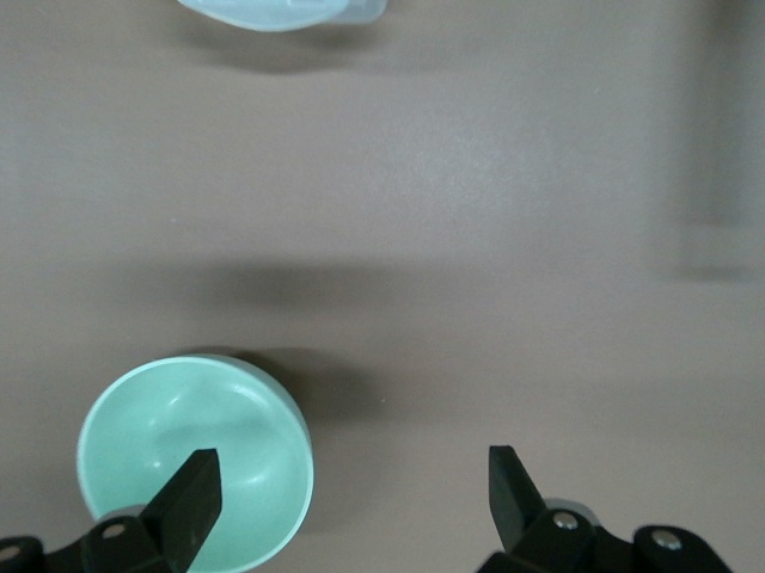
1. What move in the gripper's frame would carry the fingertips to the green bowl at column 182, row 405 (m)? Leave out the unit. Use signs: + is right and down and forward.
(-0.121, 0.033, 0.136)
